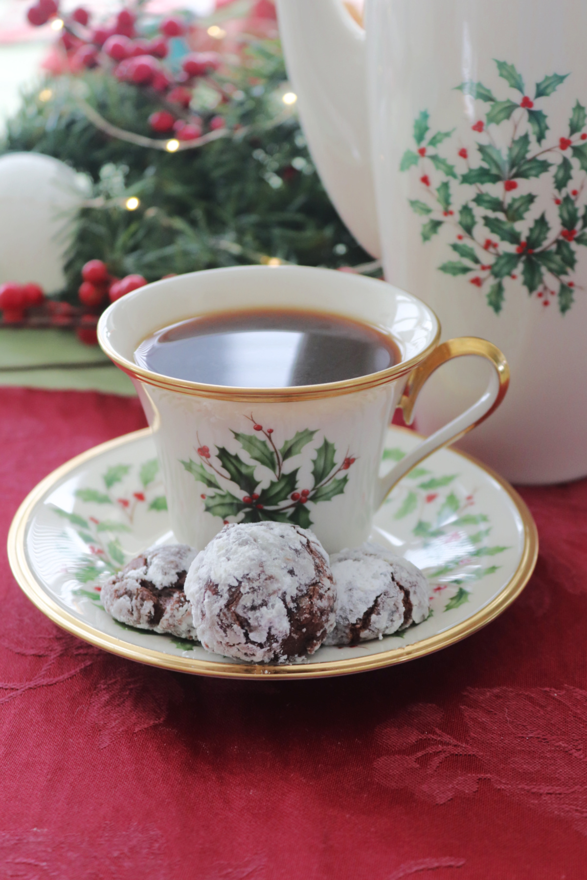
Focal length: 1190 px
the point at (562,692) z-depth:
30.5 cm
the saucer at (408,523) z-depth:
36.7 cm
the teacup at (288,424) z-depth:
31.0 cm
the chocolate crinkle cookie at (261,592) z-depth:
28.2 cm
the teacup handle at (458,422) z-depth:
34.6 cm
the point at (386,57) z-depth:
35.9 cm
